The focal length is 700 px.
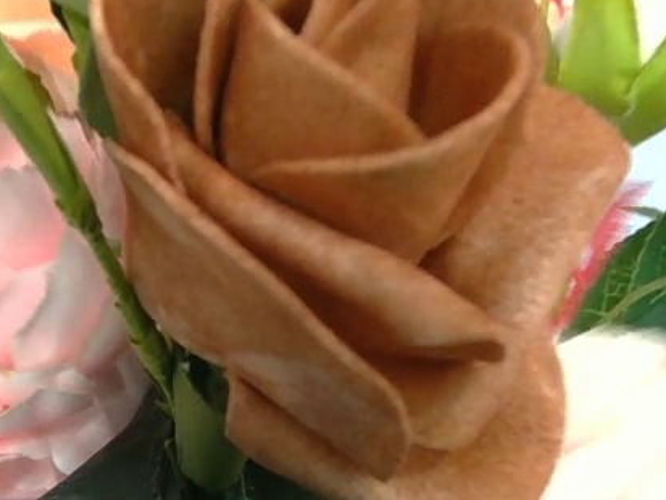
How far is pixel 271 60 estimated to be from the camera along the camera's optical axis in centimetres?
7.0

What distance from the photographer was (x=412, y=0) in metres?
0.074

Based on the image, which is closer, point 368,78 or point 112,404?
point 368,78

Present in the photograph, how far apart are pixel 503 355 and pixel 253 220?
3.0 centimetres

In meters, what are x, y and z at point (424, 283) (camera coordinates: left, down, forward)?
(-0.009, 0.003, 0.073)

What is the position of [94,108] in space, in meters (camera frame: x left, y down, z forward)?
(0.027, -0.016, 0.076)

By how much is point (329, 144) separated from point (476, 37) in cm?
2.0

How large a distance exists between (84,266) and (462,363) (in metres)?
0.049

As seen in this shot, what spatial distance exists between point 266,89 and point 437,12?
0.83 inches

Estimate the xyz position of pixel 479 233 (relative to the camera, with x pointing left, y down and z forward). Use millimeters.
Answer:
(-15, -2, 78)

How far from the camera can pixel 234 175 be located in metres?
0.074

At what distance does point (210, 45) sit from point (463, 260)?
0.116 feet

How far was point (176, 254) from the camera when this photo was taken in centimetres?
7.3

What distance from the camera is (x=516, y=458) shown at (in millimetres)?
84

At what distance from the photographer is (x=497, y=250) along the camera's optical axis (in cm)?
7.8

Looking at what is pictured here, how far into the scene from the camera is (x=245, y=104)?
7.2 cm

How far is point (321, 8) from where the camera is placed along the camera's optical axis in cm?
7.3

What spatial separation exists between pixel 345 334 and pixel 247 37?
1.27 inches

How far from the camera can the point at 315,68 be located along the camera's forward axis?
69 mm

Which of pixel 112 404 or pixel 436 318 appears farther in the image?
pixel 112 404
